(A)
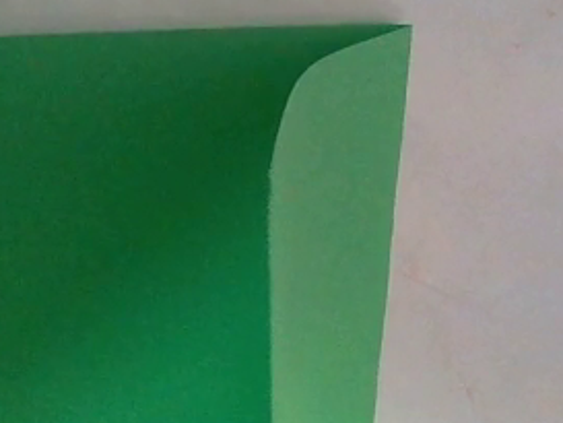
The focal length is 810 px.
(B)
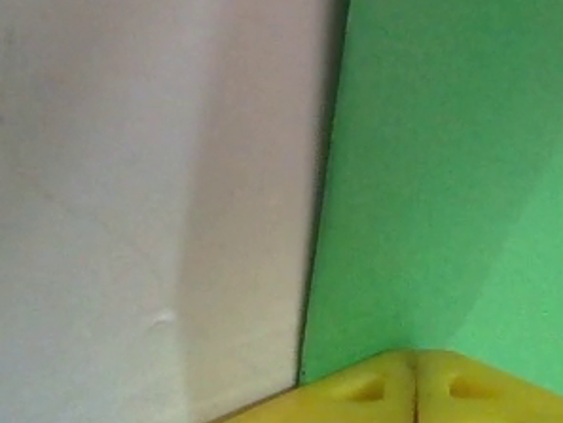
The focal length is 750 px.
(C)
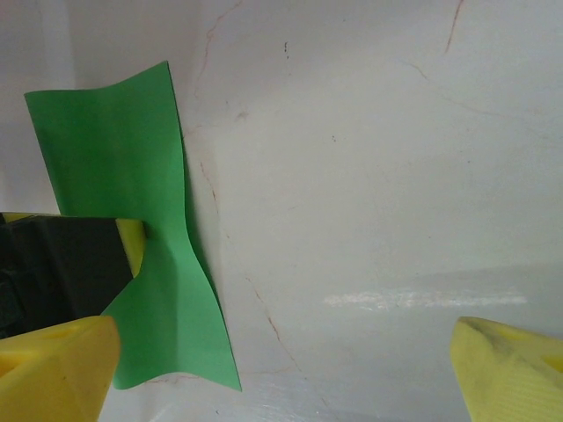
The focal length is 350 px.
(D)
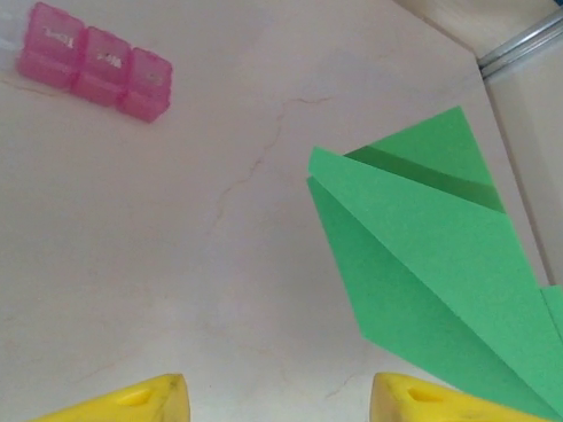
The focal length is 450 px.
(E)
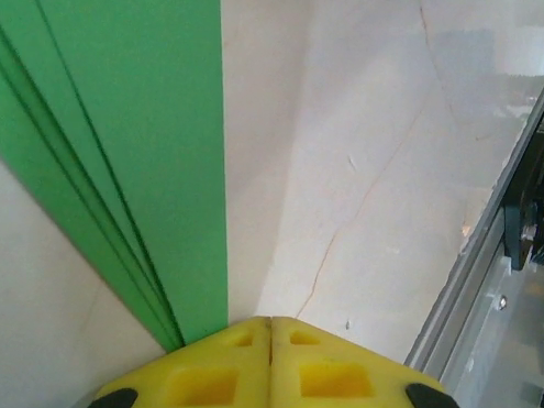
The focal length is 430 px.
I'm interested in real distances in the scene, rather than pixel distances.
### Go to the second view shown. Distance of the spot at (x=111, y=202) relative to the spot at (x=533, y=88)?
5.0 centimeters

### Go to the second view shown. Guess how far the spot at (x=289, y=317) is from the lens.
8.1 centimeters

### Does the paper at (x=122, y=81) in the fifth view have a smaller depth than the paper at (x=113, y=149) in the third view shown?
Yep

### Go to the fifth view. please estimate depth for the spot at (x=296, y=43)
9.2 centimeters

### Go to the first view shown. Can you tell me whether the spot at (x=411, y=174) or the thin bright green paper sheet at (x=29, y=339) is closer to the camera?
The thin bright green paper sheet at (x=29, y=339)

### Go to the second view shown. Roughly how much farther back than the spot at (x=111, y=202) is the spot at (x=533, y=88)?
2.1 centimeters

